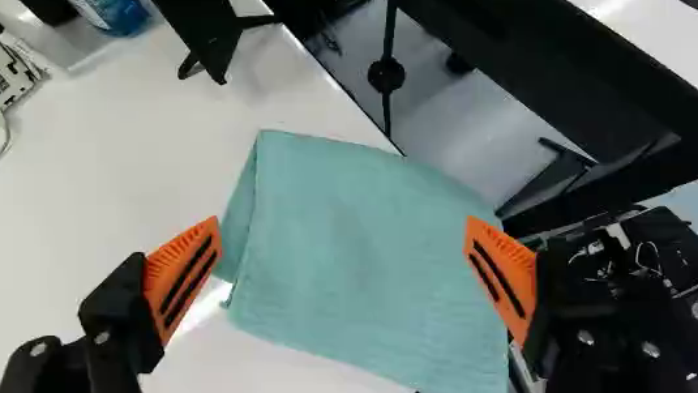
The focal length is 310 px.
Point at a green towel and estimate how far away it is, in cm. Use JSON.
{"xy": [345, 234], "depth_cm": 29.8}
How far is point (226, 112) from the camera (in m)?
0.379
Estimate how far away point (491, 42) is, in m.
0.319
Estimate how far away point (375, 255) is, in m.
0.290
